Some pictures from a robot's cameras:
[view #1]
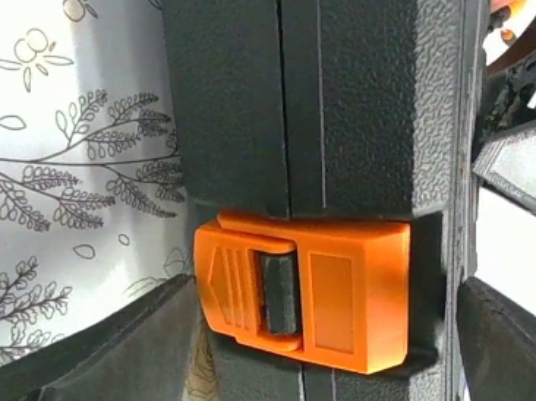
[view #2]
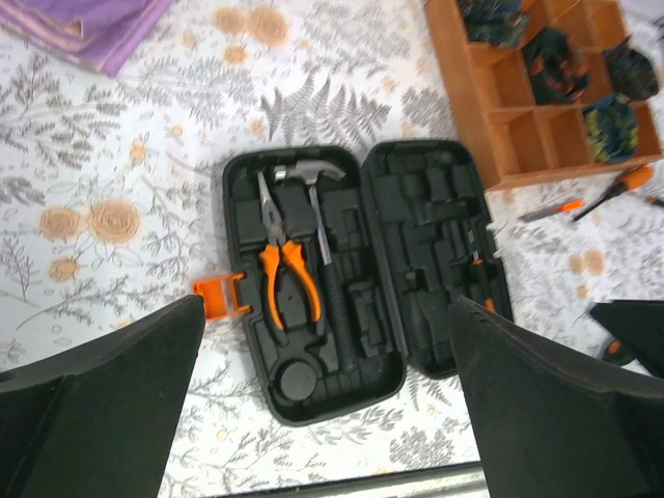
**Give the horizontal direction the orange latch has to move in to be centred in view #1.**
left

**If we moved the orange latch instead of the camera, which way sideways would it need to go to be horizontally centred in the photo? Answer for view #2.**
right

